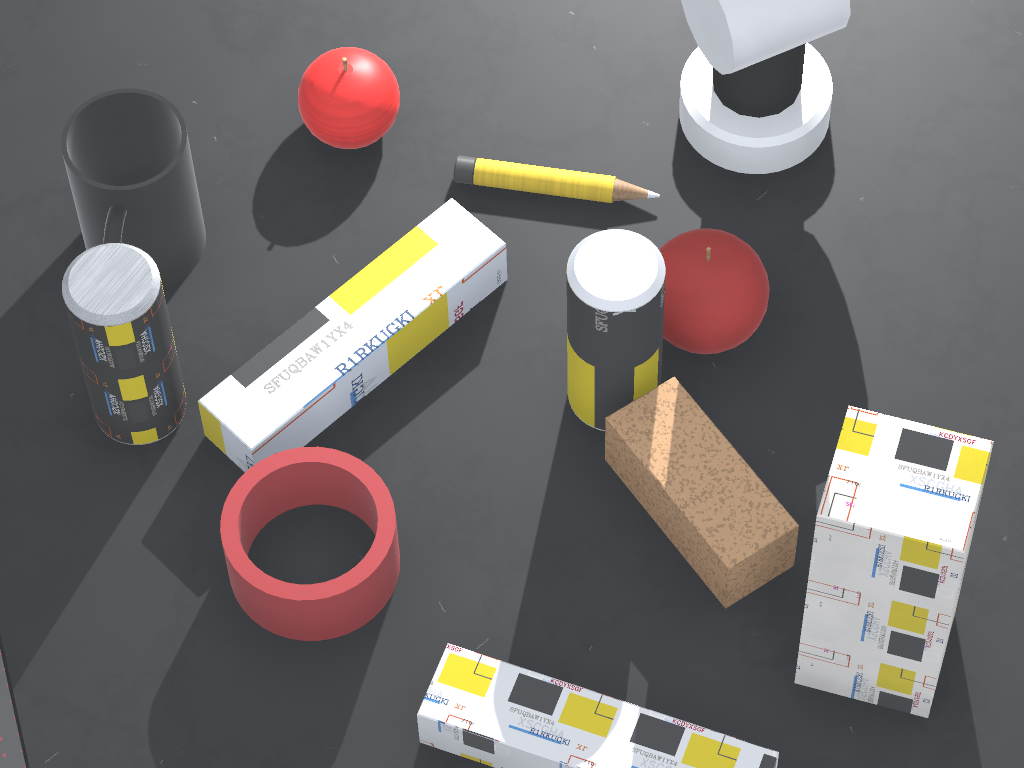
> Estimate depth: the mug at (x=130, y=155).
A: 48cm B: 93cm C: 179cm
C
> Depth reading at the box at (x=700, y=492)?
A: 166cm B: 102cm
A
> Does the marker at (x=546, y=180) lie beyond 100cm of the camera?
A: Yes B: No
A
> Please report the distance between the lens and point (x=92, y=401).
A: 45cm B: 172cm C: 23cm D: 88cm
B
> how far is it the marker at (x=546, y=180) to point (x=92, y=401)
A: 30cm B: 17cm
A
